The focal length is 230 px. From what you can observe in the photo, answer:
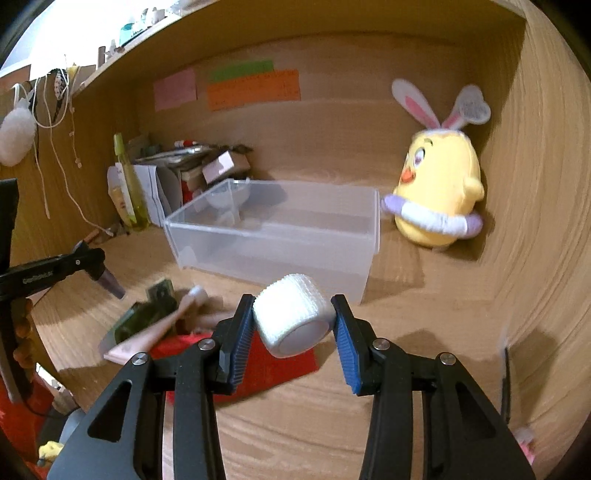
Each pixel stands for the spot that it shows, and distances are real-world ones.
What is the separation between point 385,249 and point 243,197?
9.91 inches

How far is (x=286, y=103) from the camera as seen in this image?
376 mm

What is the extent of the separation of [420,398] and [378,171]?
37.8 cm

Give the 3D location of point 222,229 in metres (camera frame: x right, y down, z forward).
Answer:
(-0.073, -0.017, 0.236)

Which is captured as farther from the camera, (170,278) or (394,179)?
(394,179)

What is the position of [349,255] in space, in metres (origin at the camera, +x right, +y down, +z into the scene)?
(0.053, 0.009, 0.200)

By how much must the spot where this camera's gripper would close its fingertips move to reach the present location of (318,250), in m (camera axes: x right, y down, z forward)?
(0.024, -0.032, 0.079)

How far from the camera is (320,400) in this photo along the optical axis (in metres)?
0.150

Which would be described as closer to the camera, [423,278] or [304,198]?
[423,278]

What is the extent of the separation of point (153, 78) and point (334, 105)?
0.474 metres

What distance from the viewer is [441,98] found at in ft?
0.895

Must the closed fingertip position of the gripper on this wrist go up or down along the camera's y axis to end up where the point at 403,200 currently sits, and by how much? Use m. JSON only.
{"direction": "up", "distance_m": 0.094}

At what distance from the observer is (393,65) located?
274mm

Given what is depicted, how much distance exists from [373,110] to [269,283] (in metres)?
0.339

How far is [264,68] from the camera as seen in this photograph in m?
0.342

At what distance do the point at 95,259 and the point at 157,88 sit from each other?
496 mm

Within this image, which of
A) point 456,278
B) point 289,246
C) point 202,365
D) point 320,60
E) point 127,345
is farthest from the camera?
point 320,60

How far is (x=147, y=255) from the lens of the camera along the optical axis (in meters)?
0.340

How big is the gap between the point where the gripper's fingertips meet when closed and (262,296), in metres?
0.031

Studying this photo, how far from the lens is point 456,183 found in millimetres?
221

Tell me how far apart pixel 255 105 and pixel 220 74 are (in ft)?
0.375

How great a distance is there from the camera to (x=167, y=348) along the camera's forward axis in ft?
0.433

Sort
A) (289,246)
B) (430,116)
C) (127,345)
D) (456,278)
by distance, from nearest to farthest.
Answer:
(127,345), (289,246), (456,278), (430,116)

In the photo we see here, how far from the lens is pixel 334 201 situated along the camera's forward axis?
0.343 m

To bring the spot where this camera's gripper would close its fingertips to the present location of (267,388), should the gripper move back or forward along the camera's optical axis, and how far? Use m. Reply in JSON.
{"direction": "forward", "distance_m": 0.032}

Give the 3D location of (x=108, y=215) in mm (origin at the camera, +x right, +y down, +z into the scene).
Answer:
(-476, -79, 448)

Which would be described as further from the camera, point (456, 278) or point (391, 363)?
point (456, 278)
